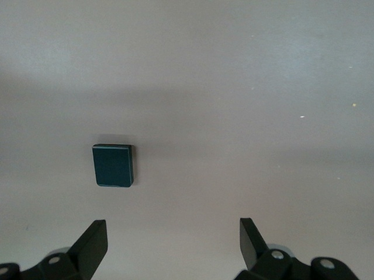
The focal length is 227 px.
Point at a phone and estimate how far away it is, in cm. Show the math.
Position in the image: (112, 164)
Opposite edges: (94, 165), (132, 165)
Size in pixels = 132 - 94 = 38 px
Physical size ≈ 7.4 cm
Distance from the camera = focal length * physical size / size in pixels = 227 * 7.4 / 38 = 44.2 cm
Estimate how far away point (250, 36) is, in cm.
36.0
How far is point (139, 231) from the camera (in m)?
0.487
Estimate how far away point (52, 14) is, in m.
0.378
